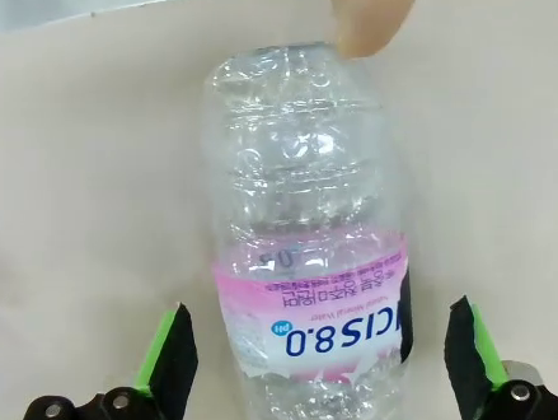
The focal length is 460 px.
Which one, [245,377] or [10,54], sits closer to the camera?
[245,377]

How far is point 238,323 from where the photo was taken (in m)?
0.124

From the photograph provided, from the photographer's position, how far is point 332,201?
121 mm

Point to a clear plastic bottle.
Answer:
(308, 266)

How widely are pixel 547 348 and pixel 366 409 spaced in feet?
0.348

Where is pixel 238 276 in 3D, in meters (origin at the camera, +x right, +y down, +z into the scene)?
(-0.011, 0.018, 0.121)

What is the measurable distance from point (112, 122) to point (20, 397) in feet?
0.411

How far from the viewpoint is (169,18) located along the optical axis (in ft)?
0.503

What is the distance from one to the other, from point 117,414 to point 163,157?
9.2cm

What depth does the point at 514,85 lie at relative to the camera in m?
0.162

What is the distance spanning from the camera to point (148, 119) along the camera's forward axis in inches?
6.20

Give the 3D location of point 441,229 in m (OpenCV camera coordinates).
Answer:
(0.061, 0.008, 0.167)

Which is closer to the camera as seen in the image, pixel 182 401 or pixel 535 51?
pixel 182 401

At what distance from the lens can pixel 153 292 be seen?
16.5cm

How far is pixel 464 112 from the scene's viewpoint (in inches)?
6.38

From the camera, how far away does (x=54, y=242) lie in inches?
6.34

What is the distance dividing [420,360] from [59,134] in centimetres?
16.5

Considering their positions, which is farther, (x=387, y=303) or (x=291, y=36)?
(x=291, y=36)
